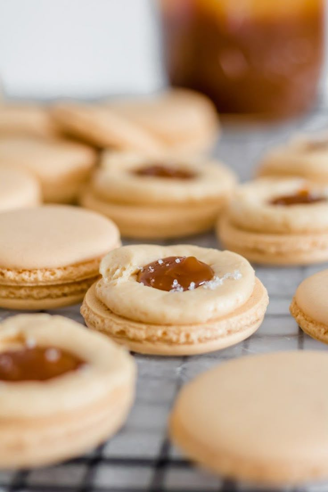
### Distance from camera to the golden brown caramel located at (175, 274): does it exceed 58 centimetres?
no

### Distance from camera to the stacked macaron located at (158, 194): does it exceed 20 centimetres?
yes

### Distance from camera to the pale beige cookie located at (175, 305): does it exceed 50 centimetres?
no

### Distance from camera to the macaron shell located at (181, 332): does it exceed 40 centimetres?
no

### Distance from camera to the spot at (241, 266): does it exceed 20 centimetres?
yes

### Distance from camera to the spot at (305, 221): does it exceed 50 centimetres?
no

